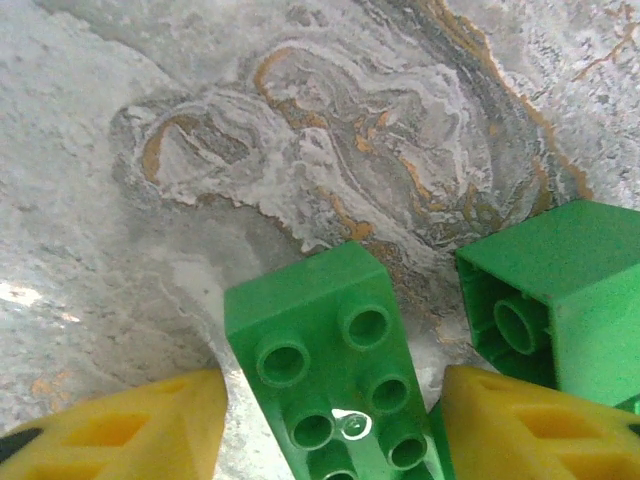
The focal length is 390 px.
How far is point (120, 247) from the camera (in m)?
0.078
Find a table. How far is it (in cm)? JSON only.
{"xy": [300, 121], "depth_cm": 8.0}
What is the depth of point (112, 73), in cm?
6.9
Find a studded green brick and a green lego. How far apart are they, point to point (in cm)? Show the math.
Studded green brick: at (325, 360), depth ~ 7.5 cm
Green lego: at (320, 340), depth ~ 7.3 cm
Gap in the image plane ~ 0.4 cm
Depth gap = 7.5 - 7.3 = 0.2 cm
Straight-line distance = sqrt(gap in the image plane**2 + depth gap**2) = sqrt(0.4**2 + 0.2**2) = 0.4 cm
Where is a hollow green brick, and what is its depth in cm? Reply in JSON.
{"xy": [570, 290], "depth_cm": 7.0}
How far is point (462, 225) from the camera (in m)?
0.097
